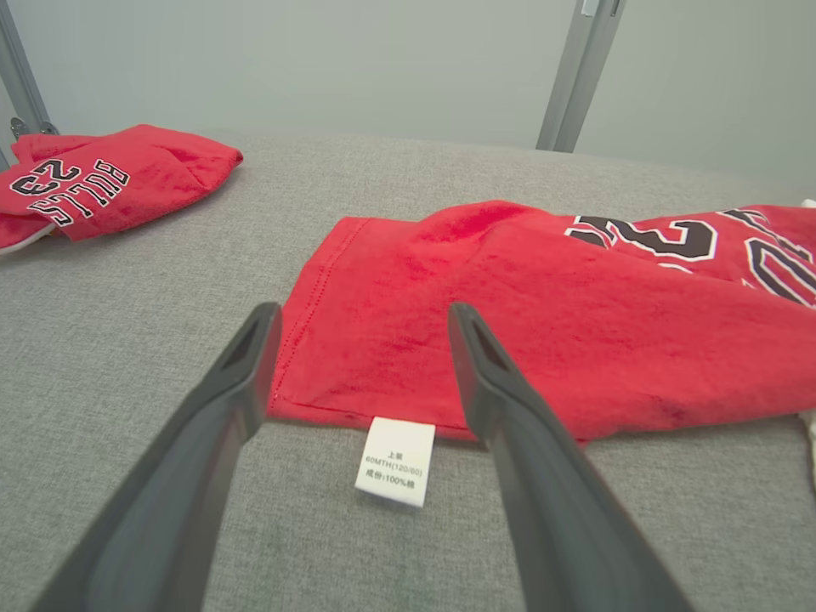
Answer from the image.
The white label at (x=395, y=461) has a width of 26 millimeters.
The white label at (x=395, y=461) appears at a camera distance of 160 millimeters.
